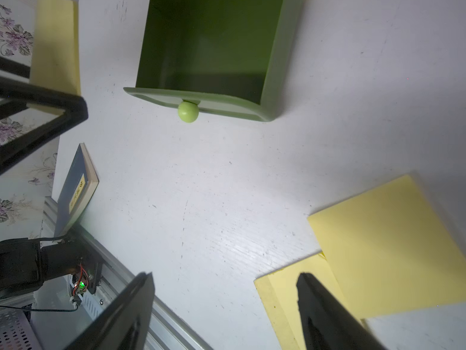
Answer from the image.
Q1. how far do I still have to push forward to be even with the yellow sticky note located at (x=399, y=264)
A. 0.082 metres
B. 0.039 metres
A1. B. 0.039 metres

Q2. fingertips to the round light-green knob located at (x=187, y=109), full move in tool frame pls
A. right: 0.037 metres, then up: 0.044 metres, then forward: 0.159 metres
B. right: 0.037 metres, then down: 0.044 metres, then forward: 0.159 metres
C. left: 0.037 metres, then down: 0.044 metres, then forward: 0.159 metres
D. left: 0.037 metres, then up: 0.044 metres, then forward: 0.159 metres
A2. D. left: 0.037 metres, then up: 0.044 metres, then forward: 0.159 metres

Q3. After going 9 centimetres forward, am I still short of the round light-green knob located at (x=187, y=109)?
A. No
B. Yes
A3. B. Yes

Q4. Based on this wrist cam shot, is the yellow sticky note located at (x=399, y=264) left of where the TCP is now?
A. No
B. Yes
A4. A. No

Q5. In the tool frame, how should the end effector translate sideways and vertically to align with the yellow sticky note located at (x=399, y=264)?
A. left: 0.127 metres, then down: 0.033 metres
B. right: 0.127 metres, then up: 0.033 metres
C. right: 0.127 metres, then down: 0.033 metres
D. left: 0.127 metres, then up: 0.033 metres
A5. C. right: 0.127 metres, then down: 0.033 metres

